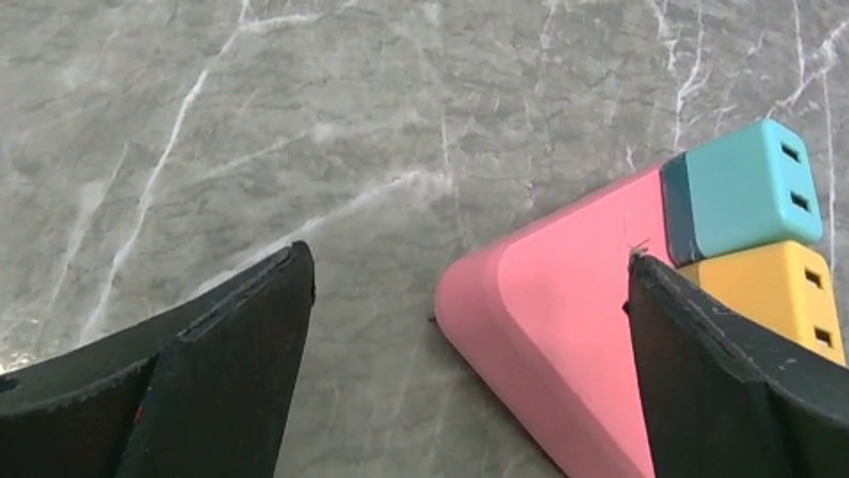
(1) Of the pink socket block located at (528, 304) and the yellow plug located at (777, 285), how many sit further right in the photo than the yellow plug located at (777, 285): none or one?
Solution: none
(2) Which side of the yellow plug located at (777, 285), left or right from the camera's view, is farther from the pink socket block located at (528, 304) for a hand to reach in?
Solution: right
